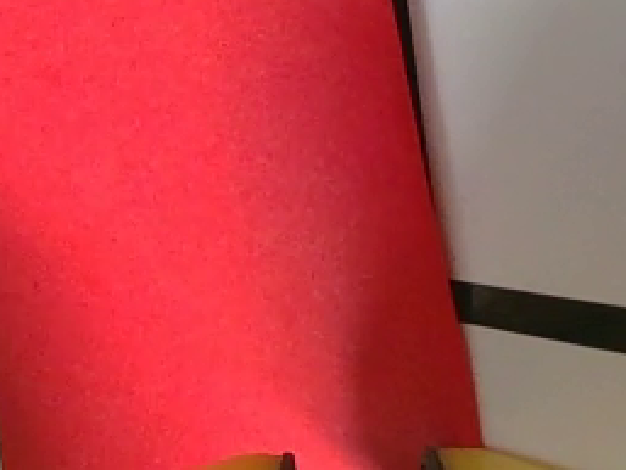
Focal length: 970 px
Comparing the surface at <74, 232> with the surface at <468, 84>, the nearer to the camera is the surface at <468, 84>.
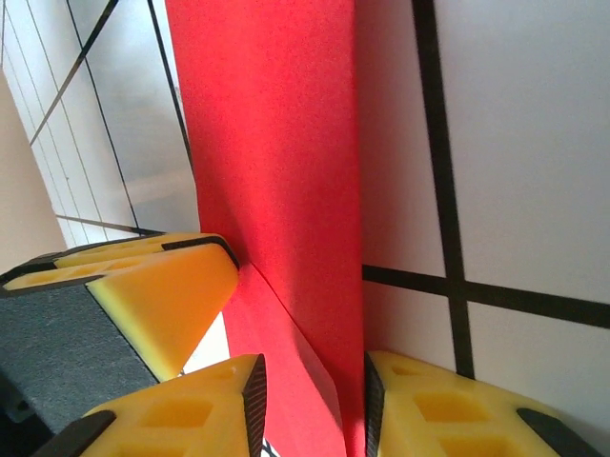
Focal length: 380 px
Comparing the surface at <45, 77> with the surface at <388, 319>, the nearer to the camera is the surface at <388, 319>.
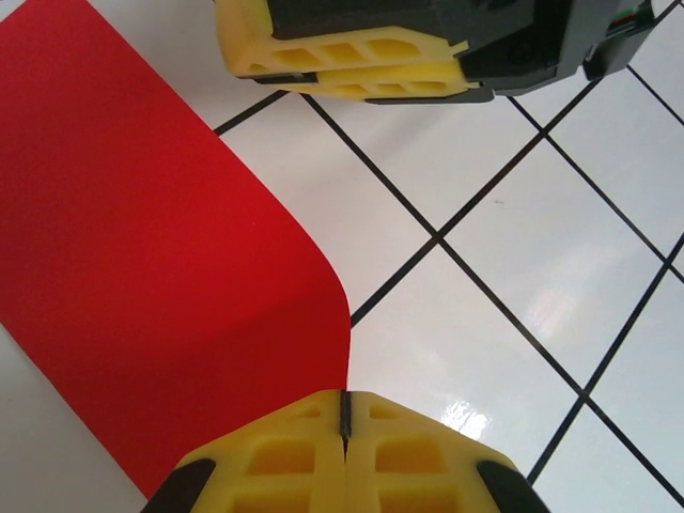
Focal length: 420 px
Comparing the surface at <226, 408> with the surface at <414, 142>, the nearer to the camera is the surface at <226, 408>.
